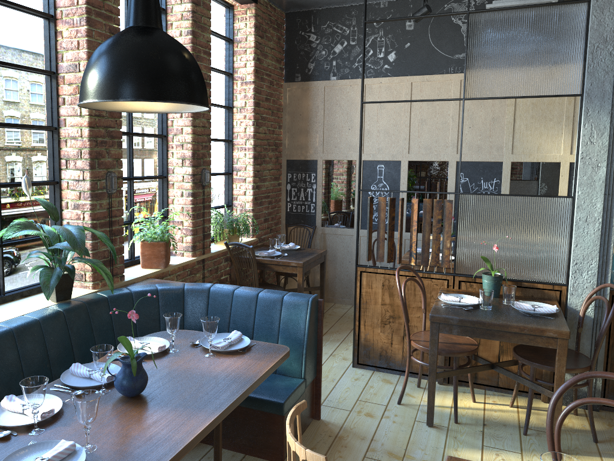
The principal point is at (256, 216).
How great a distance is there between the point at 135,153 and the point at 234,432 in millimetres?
2224

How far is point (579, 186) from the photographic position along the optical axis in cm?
344

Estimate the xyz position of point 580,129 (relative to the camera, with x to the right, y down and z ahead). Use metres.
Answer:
(2.11, -0.57, 3.44)

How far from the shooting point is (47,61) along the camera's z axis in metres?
3.29

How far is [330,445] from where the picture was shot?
10.1 feet

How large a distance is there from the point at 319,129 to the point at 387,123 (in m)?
0.76

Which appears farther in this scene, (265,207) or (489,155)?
(265,207)

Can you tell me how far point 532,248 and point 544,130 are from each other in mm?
1954

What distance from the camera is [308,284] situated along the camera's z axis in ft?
19.5

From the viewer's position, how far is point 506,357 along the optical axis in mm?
3765

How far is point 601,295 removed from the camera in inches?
136

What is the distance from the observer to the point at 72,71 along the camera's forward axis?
3.27 metres

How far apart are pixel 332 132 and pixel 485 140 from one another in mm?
1589

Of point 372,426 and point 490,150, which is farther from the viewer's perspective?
point 490,150

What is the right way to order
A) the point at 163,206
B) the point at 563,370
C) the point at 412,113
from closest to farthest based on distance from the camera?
the point at 563,370 → the point at 163,206 → the point at 412,113

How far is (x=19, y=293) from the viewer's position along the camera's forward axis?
3141 mm

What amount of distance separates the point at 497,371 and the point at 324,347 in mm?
1606

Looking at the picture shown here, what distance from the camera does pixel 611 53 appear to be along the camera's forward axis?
3.30 m

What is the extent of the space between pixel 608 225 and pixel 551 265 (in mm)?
424

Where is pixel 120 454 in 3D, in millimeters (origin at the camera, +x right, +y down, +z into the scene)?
(-460, 807, 1794)

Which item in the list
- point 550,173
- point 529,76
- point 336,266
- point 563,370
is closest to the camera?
point 563,370

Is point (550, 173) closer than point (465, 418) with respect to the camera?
No

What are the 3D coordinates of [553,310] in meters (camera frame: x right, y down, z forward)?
(1.81, 0.57, 3.23)
